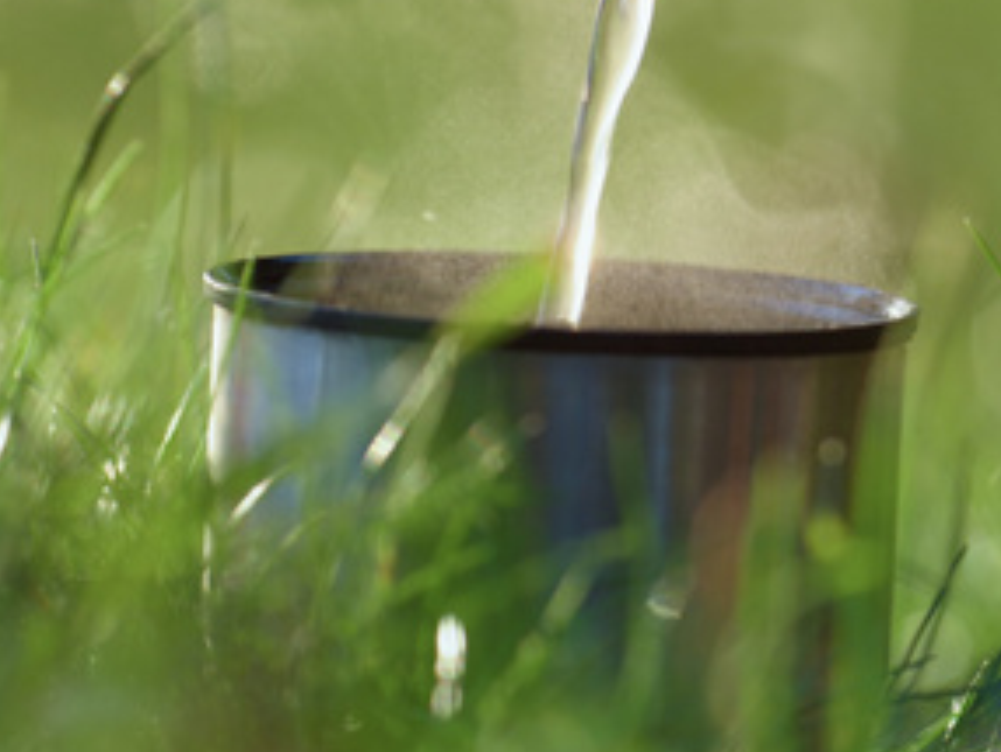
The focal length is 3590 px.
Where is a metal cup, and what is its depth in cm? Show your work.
Pixel: (614, 449)
Endpoints: (215, 309), (887, 540)
Apparent size = √((887 - 215)² + (540 - 309)²) = 711 px
Actual size ≈ 7.4 cm
Distance from the camera = focal length × actual size / apparent size = 3590 × 7.4 / 711 = 37.4 cm
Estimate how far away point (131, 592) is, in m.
0.356
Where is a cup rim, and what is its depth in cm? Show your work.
Pixel: (785, 302)
Endpoints: (204, 281), (911, 323)
Apparent size = √((911 - 204)² + (323 - 281)²) = 708 px
Actual size ≈ 7.9 cm
Distance from the camera = focal length × actual size / apparent size = 3590 × 7.9 / 708 = 40.1 cm
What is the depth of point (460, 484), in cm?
36.1
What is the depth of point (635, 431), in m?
0.369
